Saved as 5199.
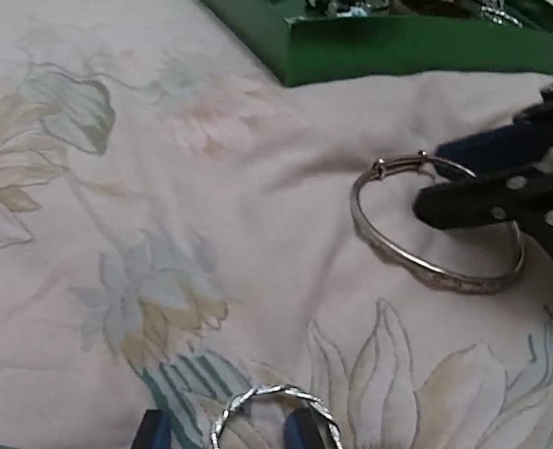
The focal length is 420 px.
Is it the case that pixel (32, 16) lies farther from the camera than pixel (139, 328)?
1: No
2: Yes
2

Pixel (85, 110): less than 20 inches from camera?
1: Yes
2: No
1

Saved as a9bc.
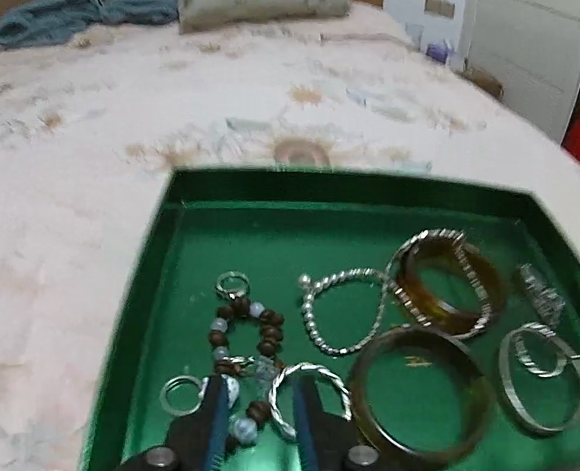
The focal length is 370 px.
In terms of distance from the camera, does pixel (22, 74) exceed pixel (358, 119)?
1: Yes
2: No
1

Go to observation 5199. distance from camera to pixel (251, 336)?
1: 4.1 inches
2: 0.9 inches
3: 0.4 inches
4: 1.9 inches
1

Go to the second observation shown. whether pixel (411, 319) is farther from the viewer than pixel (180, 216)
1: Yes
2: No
2

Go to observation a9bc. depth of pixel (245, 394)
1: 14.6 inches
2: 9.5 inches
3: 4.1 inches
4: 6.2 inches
4

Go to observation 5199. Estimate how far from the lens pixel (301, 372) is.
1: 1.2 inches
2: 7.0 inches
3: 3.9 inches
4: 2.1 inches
3

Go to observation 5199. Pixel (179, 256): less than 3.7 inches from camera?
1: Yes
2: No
2

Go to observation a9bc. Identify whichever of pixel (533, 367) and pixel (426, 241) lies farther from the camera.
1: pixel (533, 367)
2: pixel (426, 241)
2

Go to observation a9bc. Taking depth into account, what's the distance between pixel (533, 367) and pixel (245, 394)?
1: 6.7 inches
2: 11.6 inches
1

